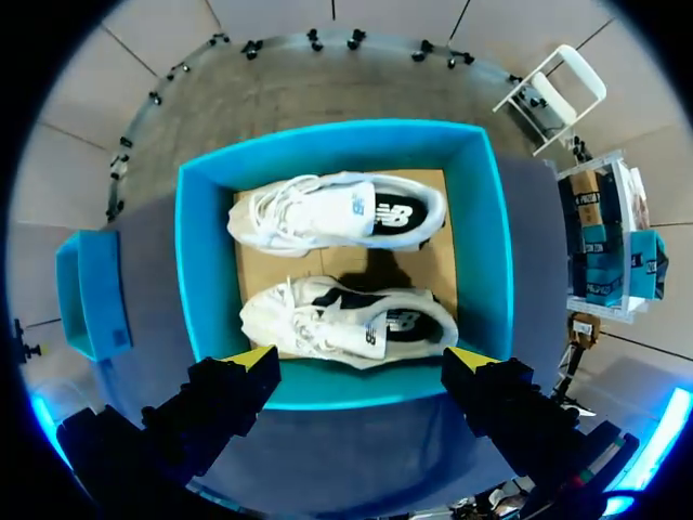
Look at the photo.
Input: Checking: how far is point column 308, row 247 from my camera right now, in cm?
Output: Looks like 23.9 centimeters.
Input: Checking: how far is point column 355, row 213 from my camera right now, in cm?
Output: Looks like 22.7 centimeters.
Input: Checking: how far is point column 358, row 361 from my camera right now, in cm?
Output: Looks like 24.2 centimeters.
Input: Checking: how far is point column 227, row 96 from my camera right now, in cm?
Output: Looks like 105.6 centimeters.
Input: Checking: how far is point column 414, row 453 from my camera right now, in cm?
Output: Looks like 36.5 centimeters.
Input: Checking: how far is point column 379, row 108 from my camera right now, in cm?
Output: Looks like 110.1 centimeters.
